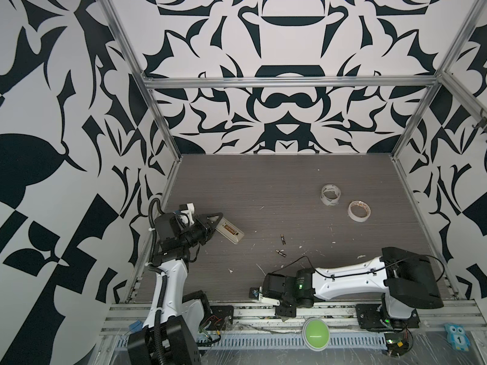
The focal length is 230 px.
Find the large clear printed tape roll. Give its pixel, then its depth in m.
(330, 194), 1.070 m
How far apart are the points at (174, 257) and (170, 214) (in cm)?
13.3
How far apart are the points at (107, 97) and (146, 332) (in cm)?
72.9
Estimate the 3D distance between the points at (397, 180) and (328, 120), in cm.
45.3
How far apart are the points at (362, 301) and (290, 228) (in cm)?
36.3
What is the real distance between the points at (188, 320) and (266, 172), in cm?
77.6
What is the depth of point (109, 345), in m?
0.71
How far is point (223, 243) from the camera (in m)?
0.77
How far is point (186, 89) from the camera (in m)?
0.99
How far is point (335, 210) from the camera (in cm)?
101.6
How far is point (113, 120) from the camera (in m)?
0.80
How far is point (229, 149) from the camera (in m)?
1.25
